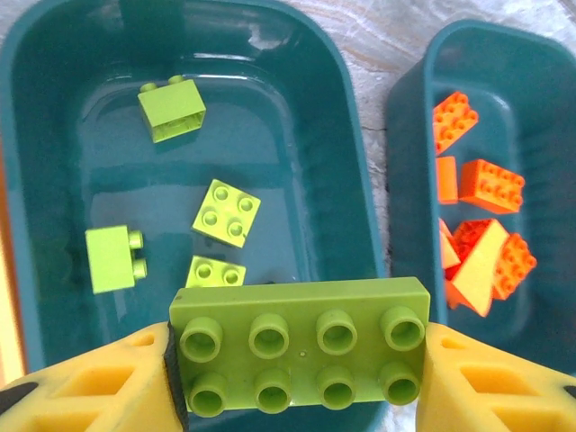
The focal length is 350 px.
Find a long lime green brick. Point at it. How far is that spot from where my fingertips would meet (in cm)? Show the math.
Where the fingertips would meet: pixel (297, 349), depth: about 9.3 cm
Long lime green brick: pixel (301, 346), depth: about 8.5 cm
Ahead = object depth - fingertip depth = 8.5 - 9.3 = -0.8 cm
Right of the fingertips: about 0.1 cm
Down from the fingertips: about -0.4 cm
Distance = sqrt(ahead^2 + right^2 + down^2) = sqrt((-0.8)^2 + 0.1^2 + (-0.4)^2) = 0.9 cm
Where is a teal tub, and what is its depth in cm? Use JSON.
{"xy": [270, 126], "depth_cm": 24.3}
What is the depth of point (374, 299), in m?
0.083
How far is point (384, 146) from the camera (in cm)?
27.7
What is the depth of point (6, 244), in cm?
14.0
